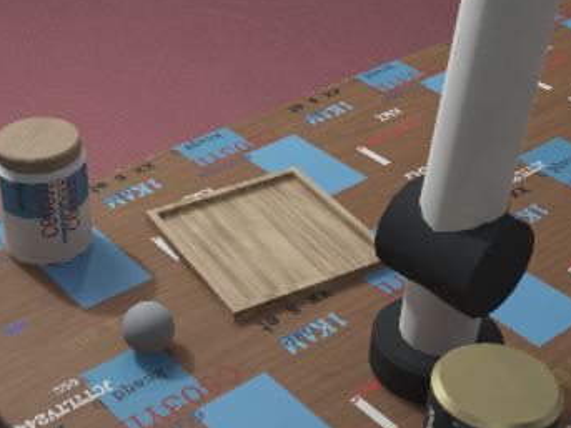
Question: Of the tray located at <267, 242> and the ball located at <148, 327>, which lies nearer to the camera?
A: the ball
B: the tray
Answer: A

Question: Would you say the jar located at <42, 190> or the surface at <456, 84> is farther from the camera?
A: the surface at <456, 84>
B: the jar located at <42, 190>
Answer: B

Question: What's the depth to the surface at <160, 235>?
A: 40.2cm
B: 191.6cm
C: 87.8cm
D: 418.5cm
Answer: C

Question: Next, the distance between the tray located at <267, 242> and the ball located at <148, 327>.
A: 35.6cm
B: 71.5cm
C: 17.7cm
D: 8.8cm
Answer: C

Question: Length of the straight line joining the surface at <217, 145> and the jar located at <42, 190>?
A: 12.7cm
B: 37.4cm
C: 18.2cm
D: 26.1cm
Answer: D

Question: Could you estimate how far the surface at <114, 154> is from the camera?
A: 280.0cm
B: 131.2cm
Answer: A

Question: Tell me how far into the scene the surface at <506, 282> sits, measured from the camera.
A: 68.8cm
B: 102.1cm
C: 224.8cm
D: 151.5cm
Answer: A

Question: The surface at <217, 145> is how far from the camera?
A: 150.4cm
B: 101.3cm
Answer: B

